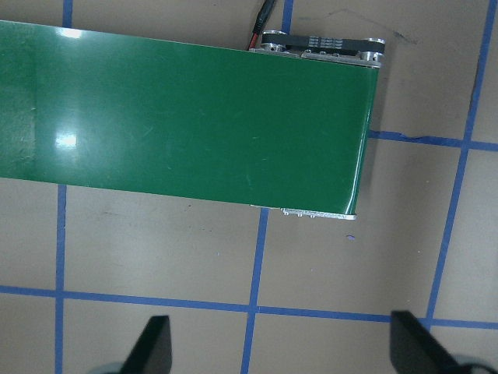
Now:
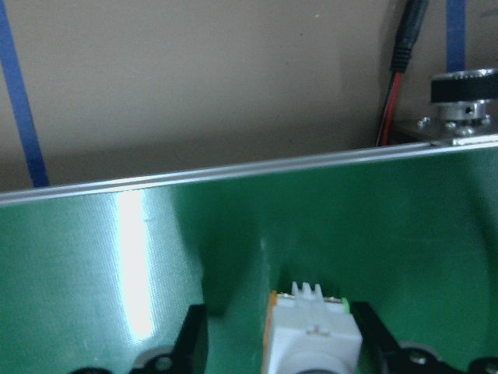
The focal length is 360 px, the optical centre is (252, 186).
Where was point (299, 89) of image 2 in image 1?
[209, 30]
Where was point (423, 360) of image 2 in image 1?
on the gripper
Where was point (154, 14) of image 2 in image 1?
out of view
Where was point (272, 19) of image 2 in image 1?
out of view
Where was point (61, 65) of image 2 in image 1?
out of view
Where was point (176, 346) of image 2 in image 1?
on the gripper
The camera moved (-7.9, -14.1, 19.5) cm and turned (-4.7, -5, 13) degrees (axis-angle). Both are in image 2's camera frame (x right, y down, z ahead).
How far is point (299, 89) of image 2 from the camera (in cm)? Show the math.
Match in image 1: (209, 30)
Lens distortion: small
With the camera's turn undone = (209, 30) rotated by (4.7, 5, -13) degrees = (201, 6)
Disparity in x = 201 - 299 = -98 px
Pixels from centre = 201 - 252 = -51 px
Depth = (focal length · move right - pixels from centre · move ahead) / disparity = (360 · (-7.9) - (-51) · 19.5) / (-98) = (-2844 - (-994.5)) / (-98) = -1849.5 / (-98) = 18.9 cm
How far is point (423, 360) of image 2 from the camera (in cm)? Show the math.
Match in image 1: it moves with the camera, so can't triangulate
Depth by eye ≈ 10.6 cm
